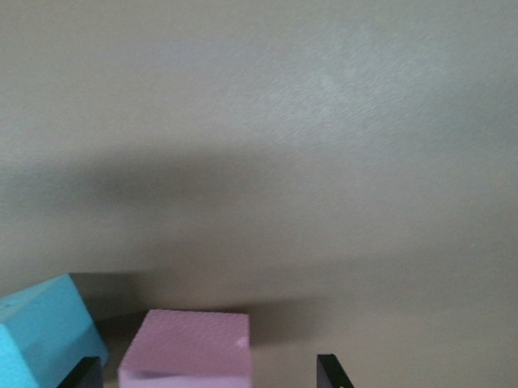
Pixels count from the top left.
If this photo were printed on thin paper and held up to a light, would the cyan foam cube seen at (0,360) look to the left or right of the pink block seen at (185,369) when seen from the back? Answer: Right.
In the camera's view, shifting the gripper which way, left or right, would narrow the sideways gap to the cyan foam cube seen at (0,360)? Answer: Left.
